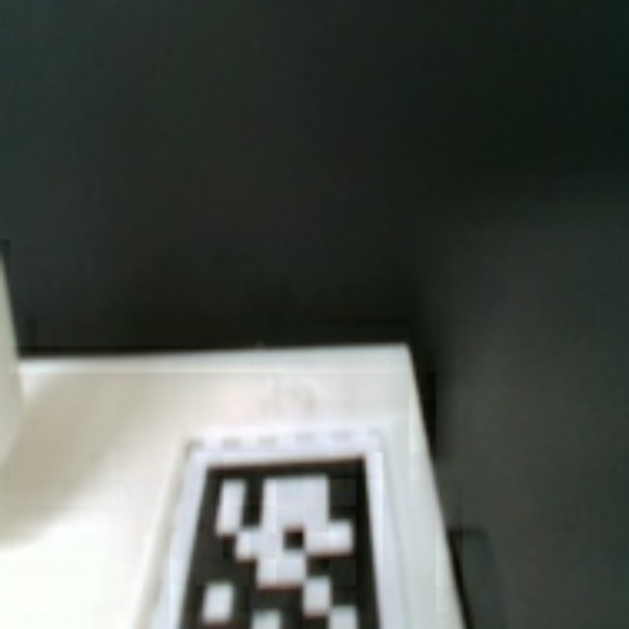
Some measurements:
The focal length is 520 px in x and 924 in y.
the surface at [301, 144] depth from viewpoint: 7.9 cm
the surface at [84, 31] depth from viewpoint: 7.6 cm
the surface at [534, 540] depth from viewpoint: 9.6 cm
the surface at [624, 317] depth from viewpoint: 8.6 cm
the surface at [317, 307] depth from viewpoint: 8.5 cm
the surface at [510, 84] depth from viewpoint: 7.7 cm
